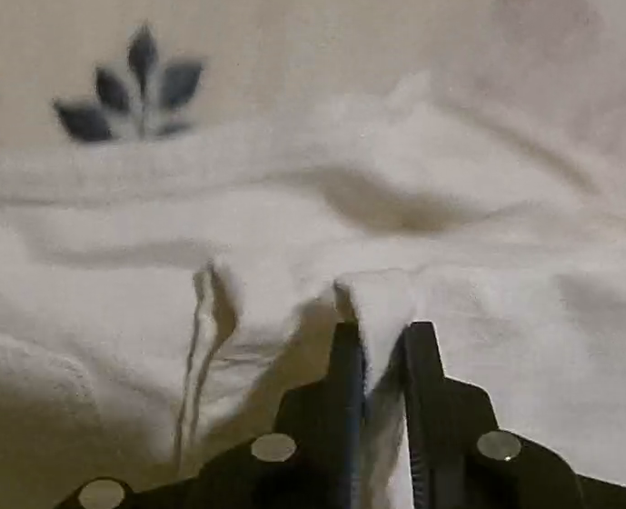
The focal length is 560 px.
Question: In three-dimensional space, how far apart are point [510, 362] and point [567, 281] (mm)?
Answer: Approx. 33 mm

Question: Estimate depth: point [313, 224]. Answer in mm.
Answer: Approx. 184 mm

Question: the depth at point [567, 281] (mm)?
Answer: Approx. 174 mm

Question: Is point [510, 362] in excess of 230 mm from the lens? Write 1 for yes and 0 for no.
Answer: 0

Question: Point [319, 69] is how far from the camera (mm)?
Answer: Approx. 181 mm

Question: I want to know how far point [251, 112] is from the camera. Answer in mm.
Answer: Approx. 182 mm

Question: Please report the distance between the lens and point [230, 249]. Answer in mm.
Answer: Approx. 179 mm

